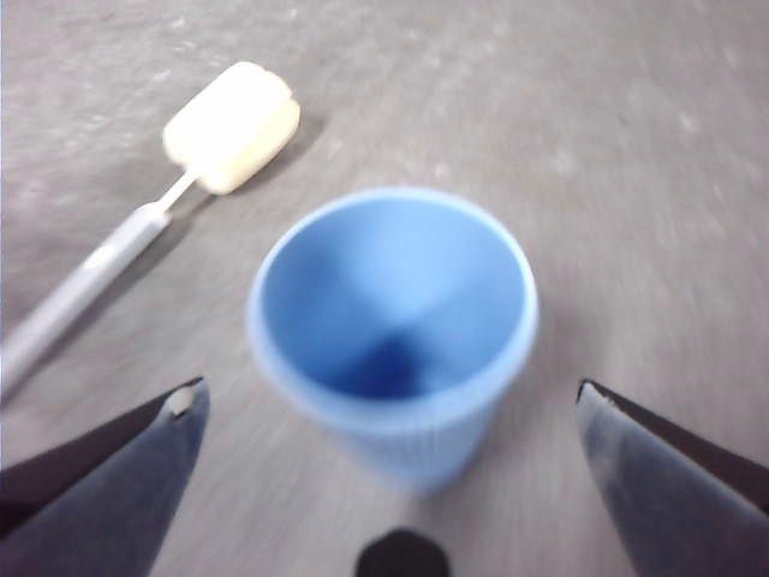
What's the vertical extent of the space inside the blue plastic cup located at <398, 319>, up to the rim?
9.7 cm
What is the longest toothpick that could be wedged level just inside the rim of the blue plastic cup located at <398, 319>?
7.2 cm
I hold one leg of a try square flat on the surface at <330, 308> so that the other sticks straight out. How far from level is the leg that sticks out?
8 deg
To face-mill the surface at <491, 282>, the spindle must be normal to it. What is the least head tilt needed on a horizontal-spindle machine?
9 deg
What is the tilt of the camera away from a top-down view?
37 deg
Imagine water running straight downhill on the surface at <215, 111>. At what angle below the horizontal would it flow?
19 deg
